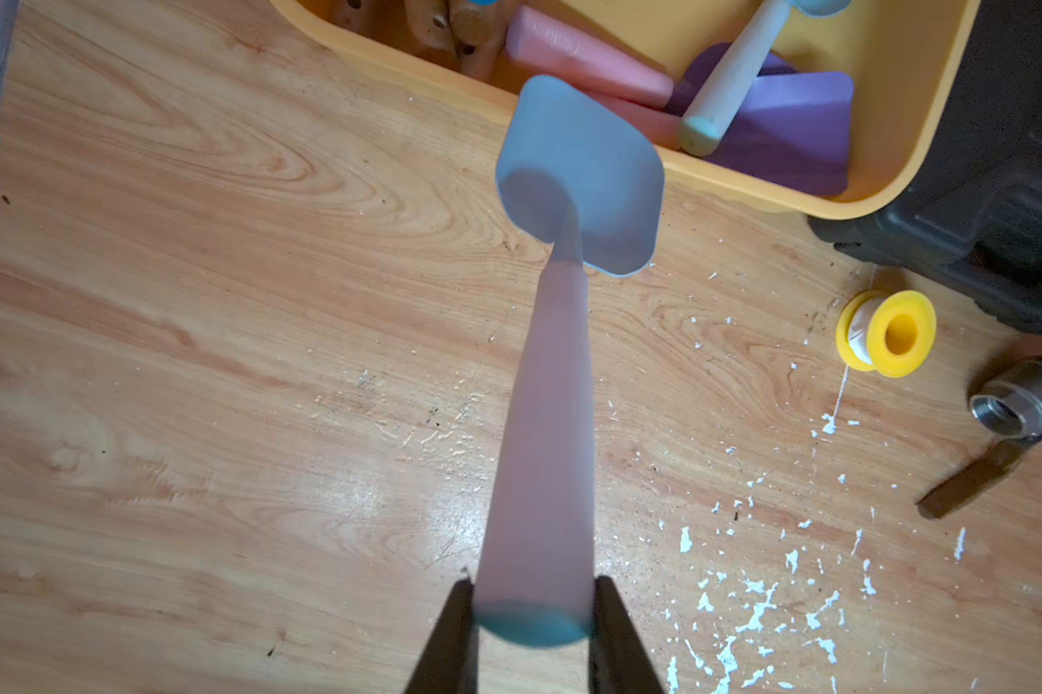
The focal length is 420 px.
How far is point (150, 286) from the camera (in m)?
0.250
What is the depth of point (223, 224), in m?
0.251
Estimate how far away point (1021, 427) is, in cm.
31.2
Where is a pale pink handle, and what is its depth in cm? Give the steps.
Position in the image: (550, 48)
Edges: (509, 29), (667, 101)
Span in the image = sqrt((667 - 509)^2 + (101 - 29)^2) = 174 px
Physical span: about 10.2 cm
Distance from the camera = focal length * physical span / span in the image = 420 * 10.2 / 174 = 24.6 cm
